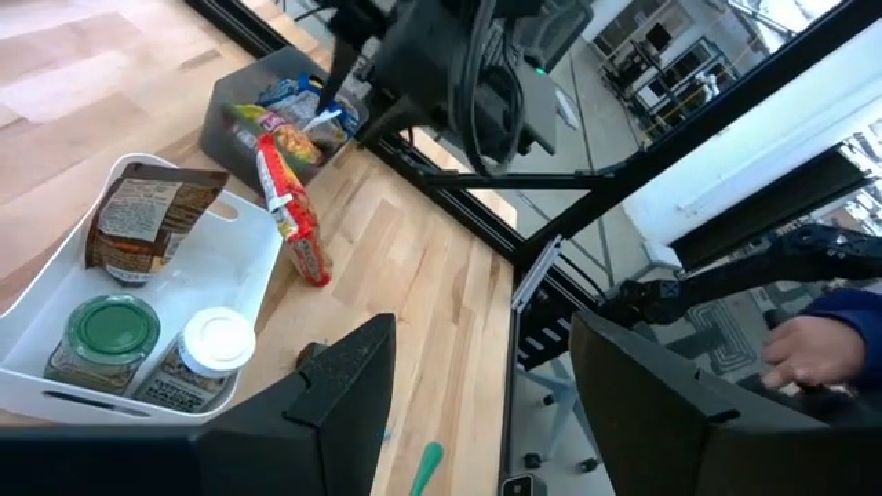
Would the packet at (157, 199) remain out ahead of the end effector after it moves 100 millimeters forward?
yes
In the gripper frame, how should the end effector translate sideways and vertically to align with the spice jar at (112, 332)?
It's 198 millimeters to the left and 72 millimeters down.
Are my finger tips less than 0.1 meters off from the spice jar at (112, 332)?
no
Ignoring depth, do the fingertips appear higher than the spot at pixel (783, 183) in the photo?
No.
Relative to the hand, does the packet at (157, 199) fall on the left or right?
I'm going with left.
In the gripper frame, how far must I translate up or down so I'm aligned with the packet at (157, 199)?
In the end effector's frame, the vertical correction needed to align with the packet at (157, 199) is 22 millimeters down.
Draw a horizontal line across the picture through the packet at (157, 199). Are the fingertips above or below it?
In the picture, the fingertips are below the packet at (157, 199).
